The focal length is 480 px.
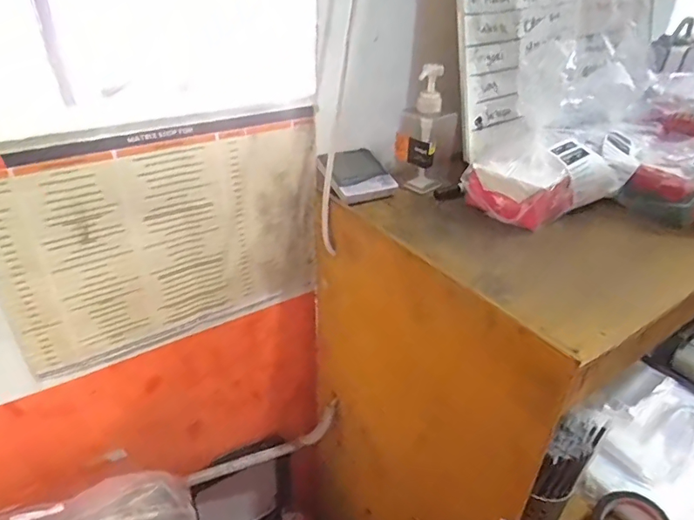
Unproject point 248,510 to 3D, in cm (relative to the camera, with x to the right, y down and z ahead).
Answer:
(-22.0, 55.7, 107.7)

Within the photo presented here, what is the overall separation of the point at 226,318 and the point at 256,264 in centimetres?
10.7

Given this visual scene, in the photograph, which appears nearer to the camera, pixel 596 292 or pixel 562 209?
pixel 562 209

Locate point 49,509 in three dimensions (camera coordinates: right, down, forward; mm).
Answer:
(-385, 322, 627)

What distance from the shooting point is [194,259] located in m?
0.72

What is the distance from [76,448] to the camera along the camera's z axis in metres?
0.75

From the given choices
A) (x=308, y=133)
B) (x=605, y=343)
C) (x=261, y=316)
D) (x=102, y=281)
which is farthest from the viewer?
(x=605, y=343)

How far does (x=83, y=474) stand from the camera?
2.518ft

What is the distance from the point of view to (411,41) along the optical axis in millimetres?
783

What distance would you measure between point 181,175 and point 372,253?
0.932 ft

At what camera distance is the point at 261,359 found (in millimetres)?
903

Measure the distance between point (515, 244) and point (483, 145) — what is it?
0.19 meters

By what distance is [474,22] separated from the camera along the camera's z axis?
72.7 centimetres

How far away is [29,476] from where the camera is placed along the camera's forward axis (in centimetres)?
72.1

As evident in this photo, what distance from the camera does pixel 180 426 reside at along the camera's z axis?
860mm

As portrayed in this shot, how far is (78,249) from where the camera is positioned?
61.2 centimetres

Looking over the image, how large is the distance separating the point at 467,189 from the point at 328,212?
0.681ft

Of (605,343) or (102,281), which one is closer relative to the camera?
(102,281)

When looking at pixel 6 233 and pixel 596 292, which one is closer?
pixel 6 233

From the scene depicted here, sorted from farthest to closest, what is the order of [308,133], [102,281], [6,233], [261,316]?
[261,316] > [308,133] > [102,281] > [6,233]

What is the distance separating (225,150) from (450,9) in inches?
16.54

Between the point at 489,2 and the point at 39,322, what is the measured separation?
0.77 metres

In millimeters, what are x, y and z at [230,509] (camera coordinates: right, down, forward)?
(-257, 549, 1069)
